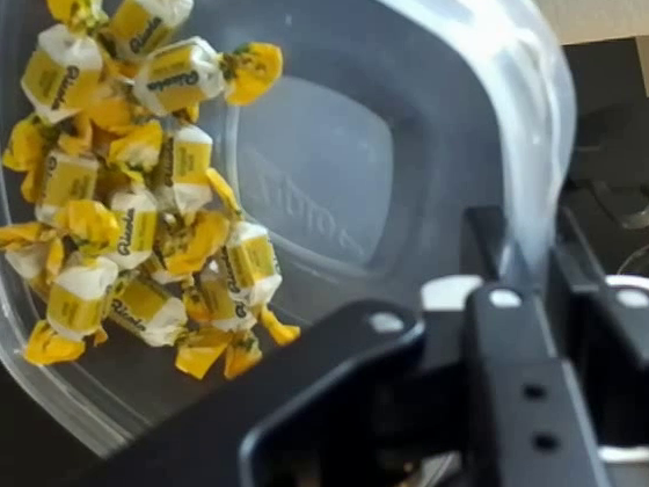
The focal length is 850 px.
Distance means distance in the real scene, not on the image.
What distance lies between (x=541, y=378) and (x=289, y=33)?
11.9 centimetres

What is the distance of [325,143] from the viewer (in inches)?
8.12

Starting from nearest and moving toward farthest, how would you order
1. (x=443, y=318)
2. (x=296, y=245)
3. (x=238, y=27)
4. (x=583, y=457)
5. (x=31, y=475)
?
(x=583, y=457)
(x=443, y=318)
(x=238, y=27)
(x=296, y=245)
(x=31, y=475)

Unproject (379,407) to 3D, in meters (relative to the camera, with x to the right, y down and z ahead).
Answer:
(0.008, 0.023, 0.121)

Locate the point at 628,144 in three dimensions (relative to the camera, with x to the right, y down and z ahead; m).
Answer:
(0.239, -0.078, 0.652)

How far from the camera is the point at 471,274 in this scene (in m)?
0.151

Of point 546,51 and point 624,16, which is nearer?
point 546,51

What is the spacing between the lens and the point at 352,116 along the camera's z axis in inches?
7.93

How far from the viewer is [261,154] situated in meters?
0.212

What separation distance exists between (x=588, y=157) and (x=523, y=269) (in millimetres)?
558

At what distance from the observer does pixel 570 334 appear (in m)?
0.142

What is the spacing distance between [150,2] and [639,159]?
0.549m

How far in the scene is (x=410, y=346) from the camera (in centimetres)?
12.1

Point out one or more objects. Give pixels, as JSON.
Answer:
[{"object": "clear plastic lunchbox", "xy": [315, 172]}]

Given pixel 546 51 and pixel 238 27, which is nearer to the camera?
pixel 546 51

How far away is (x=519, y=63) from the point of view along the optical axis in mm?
153

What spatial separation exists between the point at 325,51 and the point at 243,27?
0.065 feet

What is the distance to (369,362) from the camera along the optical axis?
114mm
